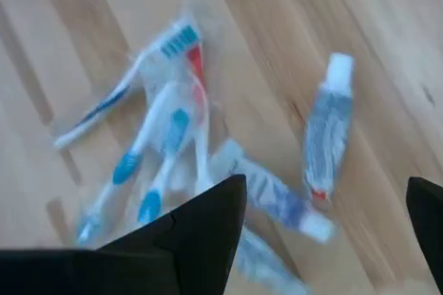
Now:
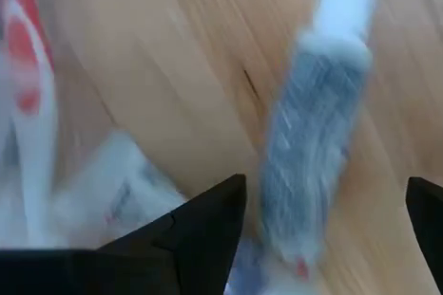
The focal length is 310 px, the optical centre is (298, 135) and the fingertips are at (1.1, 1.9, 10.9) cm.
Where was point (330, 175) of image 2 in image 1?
[337, 151]
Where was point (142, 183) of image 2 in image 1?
[243, 159]
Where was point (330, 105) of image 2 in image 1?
[335, 117]
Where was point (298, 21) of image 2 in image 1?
[319, 77]
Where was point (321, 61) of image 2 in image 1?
[330, 96]
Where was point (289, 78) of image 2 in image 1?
[315, 104]
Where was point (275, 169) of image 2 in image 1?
[309, 148]
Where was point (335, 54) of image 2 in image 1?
[336, 93]
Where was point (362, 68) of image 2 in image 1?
[350, 98]
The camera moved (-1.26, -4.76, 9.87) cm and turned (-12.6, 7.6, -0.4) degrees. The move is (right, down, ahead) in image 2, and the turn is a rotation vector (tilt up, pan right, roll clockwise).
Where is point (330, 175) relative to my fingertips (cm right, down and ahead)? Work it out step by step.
Same point in image 1: (337, 151)
Lens distortion: small
Corrected for the turn = (337, 151) rotated by (12.6, -7.6, 0.4) degrees = (296, 82)
Shift in y = 82 - 175 = -93 px
Pixels from centre = 82 - 135 = -53 px
Depth = (focal length * move down - pixels from centre * move ahead) / shift = (310 * (-4.76) - (-53) * 9.87) / (-93) = (-1475.6 - (-523.11)) / (-93) = -952.49 / (-93) = 10.2 cm
Right of the camera = (x - centre x) * depth / focal length = (330 - 298) * 10.2 / 310 = 1.1 cm
Down from the camera = (y - centre y) * depth / focal length = (175 - 135) * 10.2 / 310 = 1.3 cm
Offset = (right, down, depth) - fingertips = (1.1, 1.3, 10.2) - (1.1, 1.9, 10.9) = (0.0, -0.6, -0.7) cm
If I closed now, would that point be between the fingertips? yes
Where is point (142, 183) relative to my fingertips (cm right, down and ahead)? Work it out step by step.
Same point in image 1: (243, 159)
Lens distortion: small
Corrected for the turn = (243, 159) rotated by (12.6, -7.6, 0.4) degrees = (199, 89)
Shift in y = 89 - 183 = -94 px
Pixels from centre = 89 - 135 = -46 px
Depth = (focal length * move down - pixels from centre * move ahead) / shift = (310 * (-4.76) - (-46) * 9.87) / (-94) = (-1475.6 - (-454.02)) / (-94) = -1021.58 / (-94) = 10.9 cm
Right of the camera = (x - centre x) * depth / focal length = (142 - 298) * 10.9 / 310 = -5.5 cm
Down from the camera = (y - centre y) * depth / focal length = (183 - 135) * 10.9 / 310 = 1.7 cm
Offset = (right, down, depth) - fingertips = (-5.5, 1.7, 10.9) - (1.1, 1.9, 10.9) = (-6.6, -0.2, 0.0) cm
If I closed now, would that point be between the fingertips? no
